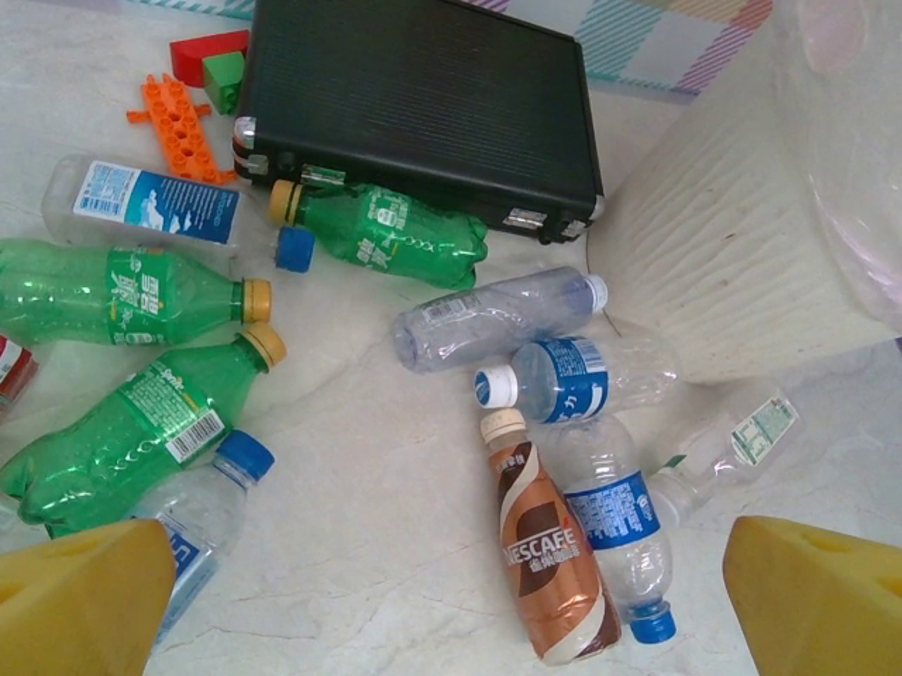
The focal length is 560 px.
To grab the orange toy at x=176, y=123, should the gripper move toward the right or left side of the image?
left
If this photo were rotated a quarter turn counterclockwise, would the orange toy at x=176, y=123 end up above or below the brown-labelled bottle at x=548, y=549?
below
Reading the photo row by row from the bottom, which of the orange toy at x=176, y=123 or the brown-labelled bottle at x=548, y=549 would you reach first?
the brown-labelled bottle
